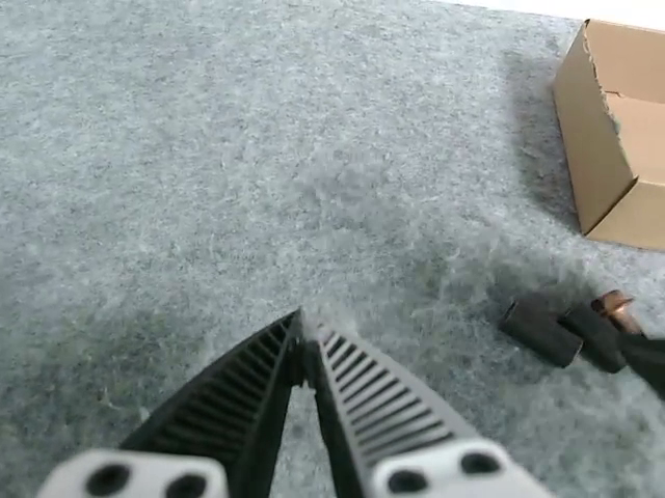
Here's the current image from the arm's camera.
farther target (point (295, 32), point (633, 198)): Point (295, 32)
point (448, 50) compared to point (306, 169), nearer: Point (306, 169)
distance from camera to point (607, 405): 213 millimeters
